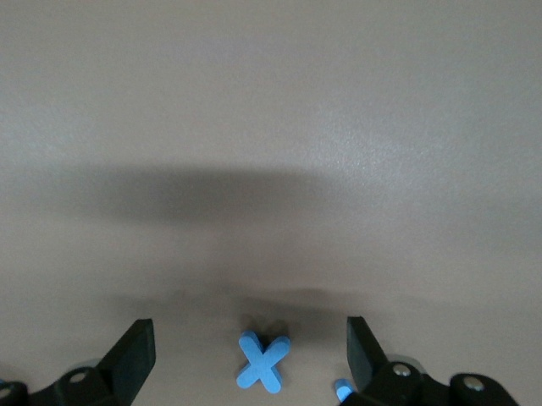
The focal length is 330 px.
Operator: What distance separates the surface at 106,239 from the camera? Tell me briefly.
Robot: In camera coordinates, the surface at 106,239 has a depth of 7.6 inches.
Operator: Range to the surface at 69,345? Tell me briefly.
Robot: The surface at 69,345 is at a depth of 7.9 inches.
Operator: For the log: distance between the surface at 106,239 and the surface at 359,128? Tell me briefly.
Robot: The distance of the surface at 106,239 from the surface at 359,128 is about 6.3 inches.
